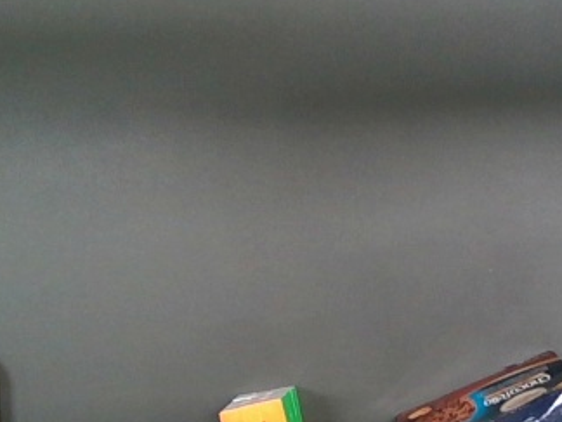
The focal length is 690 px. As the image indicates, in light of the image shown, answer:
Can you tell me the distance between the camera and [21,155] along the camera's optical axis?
683 mm

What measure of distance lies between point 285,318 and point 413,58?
0.263 meters

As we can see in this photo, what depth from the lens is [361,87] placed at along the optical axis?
0.627 metres

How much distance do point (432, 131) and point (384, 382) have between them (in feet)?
0.769

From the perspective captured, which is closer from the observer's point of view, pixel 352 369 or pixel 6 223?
pixel 352 369

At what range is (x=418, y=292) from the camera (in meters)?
0.615

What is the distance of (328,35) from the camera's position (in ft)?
2.084

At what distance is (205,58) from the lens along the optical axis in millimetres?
653

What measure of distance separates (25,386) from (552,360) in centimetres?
48.5

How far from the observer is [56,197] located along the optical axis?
67.6 cm

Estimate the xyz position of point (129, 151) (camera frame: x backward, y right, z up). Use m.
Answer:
(-0.663, -0.136, 0.053)

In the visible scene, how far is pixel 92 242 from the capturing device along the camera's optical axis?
0.668 m

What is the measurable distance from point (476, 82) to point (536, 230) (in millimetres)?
144

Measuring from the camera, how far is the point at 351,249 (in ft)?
2.056

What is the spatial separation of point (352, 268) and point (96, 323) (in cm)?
24.4

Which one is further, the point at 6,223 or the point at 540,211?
the point at 6,223

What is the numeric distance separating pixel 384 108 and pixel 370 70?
3.6 cm

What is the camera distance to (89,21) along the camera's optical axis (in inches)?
26.48

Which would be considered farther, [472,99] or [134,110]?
[134,110]

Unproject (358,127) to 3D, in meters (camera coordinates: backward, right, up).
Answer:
(-0.627, 0.070, 0.075)

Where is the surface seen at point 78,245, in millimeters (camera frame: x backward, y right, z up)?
(-671, -183, -33)
